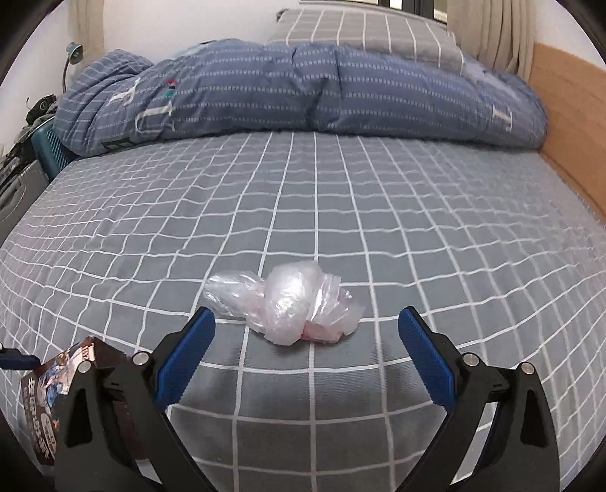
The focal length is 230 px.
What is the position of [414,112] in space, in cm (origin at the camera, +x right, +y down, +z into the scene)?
(24.3, -30.7, 43.3)

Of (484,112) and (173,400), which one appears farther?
(484,112)

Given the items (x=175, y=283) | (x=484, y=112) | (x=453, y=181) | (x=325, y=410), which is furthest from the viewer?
(x=484, y=112)

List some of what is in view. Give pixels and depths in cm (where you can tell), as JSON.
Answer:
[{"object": "wooden headboard", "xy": [568, 113]}, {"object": "bag", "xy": [284, 298], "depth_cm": 12.8}, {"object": "blue duvet", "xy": [303, 87], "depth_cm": 40.2}, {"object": "bed", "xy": [341, 197], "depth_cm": 30.7}]

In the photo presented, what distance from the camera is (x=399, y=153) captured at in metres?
0.427

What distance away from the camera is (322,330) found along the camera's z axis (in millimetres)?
134

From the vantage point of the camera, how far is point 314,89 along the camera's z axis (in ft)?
1.339

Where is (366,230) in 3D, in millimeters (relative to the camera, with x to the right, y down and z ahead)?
(64, -18, 256)

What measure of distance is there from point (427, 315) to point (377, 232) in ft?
0.367

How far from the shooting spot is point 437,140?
1.675 ft

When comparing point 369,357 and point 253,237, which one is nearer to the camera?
point 369,357

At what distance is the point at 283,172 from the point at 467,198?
12.05 inches

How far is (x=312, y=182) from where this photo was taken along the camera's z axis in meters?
0.338

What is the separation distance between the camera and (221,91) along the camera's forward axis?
0.401m

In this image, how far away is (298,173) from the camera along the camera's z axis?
0.359 metres

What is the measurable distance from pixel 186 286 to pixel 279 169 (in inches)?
9.79

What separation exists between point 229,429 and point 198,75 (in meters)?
0.616

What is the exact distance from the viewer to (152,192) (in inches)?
12.73
